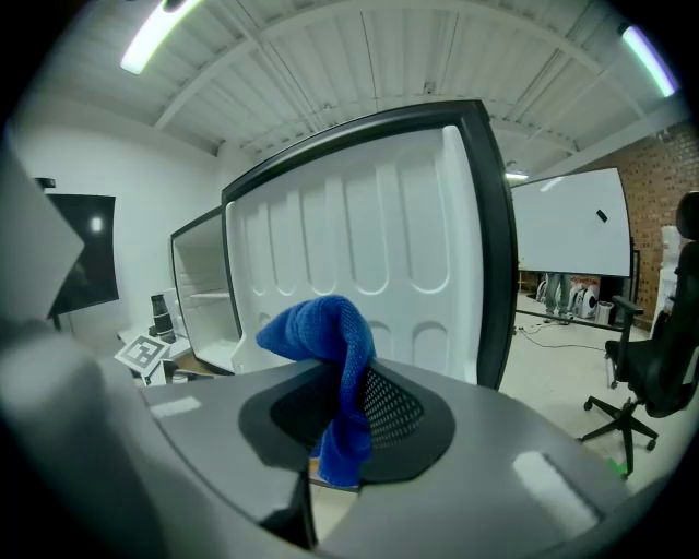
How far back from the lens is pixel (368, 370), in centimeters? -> about 9.1 centimeters
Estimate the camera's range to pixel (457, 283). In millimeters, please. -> about 141 millimeters
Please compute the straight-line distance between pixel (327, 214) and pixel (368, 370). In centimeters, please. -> about 16.2 centimeters
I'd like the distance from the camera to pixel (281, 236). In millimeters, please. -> about 212 millimeters
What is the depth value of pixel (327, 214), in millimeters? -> about 182 millimeters
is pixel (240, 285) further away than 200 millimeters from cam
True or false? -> true
